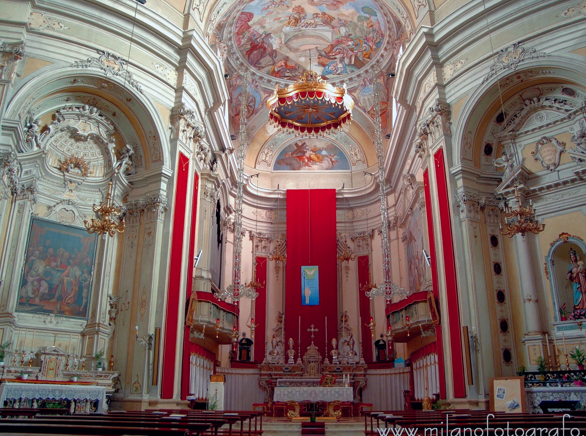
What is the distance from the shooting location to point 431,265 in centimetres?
1319

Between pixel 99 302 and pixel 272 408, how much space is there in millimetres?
7128

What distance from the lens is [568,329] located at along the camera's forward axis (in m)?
10.7

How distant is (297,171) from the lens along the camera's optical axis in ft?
75.7

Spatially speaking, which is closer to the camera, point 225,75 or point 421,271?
point 421,271

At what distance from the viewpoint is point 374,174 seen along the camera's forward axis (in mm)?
21051

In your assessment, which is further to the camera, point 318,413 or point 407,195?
point 407,195

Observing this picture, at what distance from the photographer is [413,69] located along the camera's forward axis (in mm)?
14378

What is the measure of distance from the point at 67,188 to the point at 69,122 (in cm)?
165

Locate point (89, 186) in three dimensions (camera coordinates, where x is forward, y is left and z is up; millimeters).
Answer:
(12514, 5218, 800)

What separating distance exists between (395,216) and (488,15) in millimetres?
8944

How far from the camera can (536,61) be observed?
11.2m

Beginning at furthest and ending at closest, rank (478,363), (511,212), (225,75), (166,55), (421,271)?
(225,75), (421,271), (166,55), (478,363), (511,212)

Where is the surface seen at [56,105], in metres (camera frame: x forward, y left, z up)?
(11.95, 5.76, 2.74)

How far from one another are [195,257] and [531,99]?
984 cm

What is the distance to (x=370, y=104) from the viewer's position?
21.0 metres

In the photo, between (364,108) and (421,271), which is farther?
(364,108)

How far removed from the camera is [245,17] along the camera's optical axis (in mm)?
18291

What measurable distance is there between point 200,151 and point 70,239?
4.48 m

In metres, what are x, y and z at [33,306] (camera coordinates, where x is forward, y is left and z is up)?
(10.88, 5.76, -1.97)

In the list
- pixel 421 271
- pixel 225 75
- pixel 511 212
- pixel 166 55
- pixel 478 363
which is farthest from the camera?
pixel 225 75

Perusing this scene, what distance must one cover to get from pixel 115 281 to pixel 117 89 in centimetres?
482

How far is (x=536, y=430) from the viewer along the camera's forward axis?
3.56m
